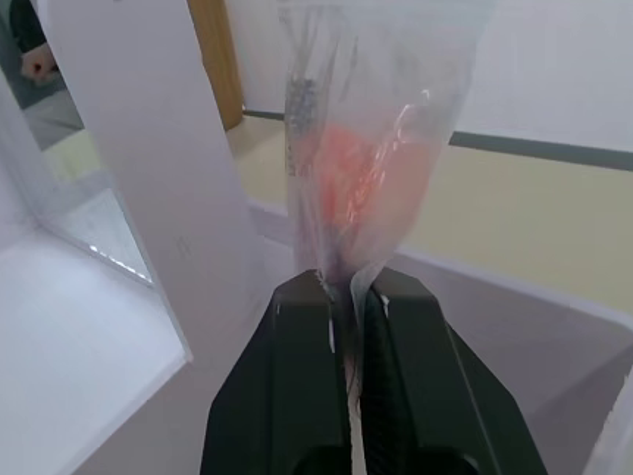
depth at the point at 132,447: 172 mm
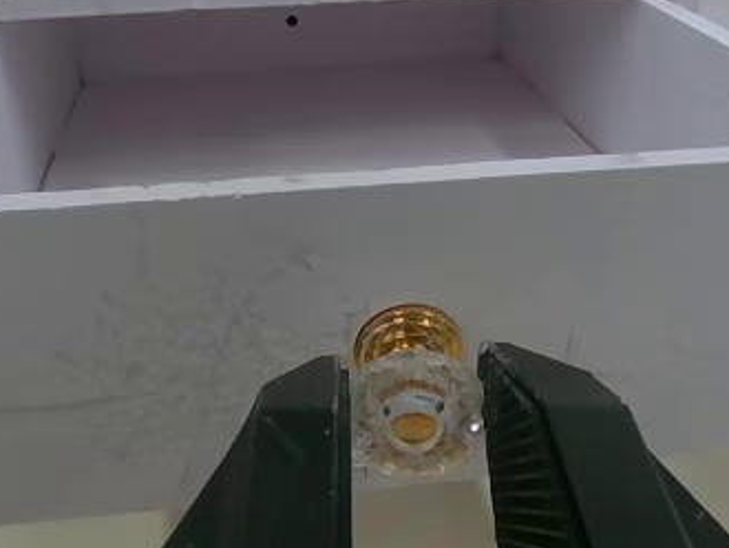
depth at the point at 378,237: 106 mm
